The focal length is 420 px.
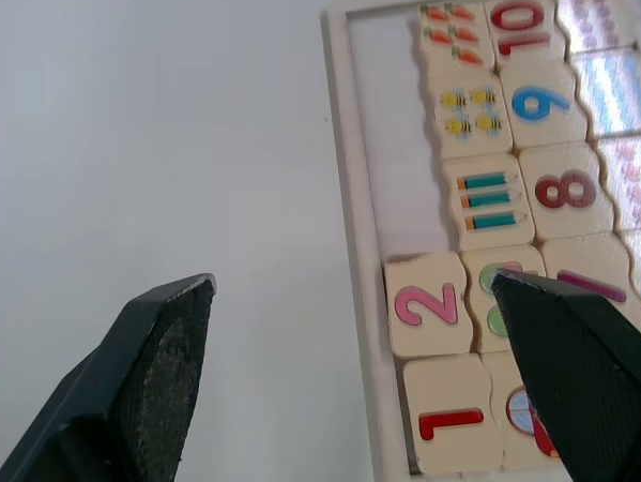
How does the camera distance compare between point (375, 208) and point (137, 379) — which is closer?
point (137, 379)

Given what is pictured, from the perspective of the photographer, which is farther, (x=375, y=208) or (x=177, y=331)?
(x=375, y=208)

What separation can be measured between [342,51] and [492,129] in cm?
7.2

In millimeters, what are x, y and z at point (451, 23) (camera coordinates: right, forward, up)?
(55, 178, 92)

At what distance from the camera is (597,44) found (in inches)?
6.63

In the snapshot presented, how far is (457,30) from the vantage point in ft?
0.580

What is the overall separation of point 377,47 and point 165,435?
0.168m

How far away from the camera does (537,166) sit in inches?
6.24

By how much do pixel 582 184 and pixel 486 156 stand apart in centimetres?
3.6

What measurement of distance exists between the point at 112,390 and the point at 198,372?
3.5 cm

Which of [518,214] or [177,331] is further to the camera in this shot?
[518,214]

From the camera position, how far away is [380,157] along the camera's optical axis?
16.9 centimetres

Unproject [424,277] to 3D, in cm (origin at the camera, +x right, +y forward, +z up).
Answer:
(3.8, 15.4, -1.3)

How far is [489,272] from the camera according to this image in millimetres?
151

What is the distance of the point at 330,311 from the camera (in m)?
0.157

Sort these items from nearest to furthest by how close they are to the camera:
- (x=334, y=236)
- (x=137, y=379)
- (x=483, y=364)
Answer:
(x=137, y=379) → (x=483, y=364) → (x=334, y=236)

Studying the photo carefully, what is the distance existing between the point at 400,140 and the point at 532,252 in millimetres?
65

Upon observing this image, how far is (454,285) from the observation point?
151mm

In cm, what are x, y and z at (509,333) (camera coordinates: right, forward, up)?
(4.4, 9.7, -2.1)

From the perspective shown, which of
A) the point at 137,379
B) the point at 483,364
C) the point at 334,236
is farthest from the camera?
the point at 334,236

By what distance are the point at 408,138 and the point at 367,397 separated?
0.100 meters

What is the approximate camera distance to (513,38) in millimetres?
173

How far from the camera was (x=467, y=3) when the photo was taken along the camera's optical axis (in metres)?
0.182
